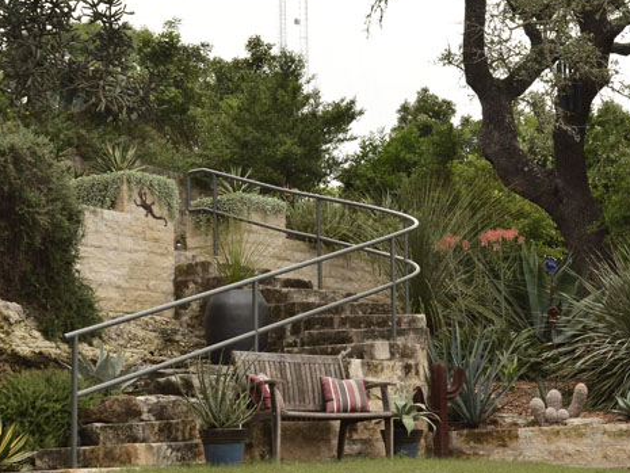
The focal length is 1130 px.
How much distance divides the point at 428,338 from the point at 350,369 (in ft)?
4.31

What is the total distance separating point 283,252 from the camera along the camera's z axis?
13.9m

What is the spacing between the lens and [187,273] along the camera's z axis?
12.4m

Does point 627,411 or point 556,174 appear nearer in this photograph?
point 627,411

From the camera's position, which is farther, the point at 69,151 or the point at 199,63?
the point at 199,63

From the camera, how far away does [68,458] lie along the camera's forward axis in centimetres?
773

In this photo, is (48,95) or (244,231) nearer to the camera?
(244,231)

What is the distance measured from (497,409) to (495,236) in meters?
2.78

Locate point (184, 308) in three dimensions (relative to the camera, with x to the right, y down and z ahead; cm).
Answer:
(-137, 76, 1206)

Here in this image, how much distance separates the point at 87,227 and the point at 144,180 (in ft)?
3.52

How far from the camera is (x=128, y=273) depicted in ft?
39.2

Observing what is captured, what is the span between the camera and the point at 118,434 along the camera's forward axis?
7.93 metres

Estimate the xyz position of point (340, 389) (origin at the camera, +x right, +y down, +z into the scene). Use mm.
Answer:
(195, 1160, 8539)

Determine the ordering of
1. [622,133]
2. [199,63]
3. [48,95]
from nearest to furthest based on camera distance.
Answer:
1. [48,95]
2. [622,133]
3. [199,63]

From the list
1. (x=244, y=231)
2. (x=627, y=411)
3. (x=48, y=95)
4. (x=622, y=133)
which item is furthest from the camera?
(x=622, y=133)

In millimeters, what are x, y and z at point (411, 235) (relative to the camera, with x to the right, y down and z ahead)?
(1094, -15, 12784)

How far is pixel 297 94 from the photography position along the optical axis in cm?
2268

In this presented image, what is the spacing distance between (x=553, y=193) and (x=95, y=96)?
6.53 metres

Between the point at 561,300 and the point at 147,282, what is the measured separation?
4.50m

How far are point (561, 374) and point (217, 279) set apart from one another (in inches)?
147

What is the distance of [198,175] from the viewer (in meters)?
17.0

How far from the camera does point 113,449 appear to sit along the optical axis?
7663 millimetres

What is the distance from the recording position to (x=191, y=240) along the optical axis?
14.0 metres
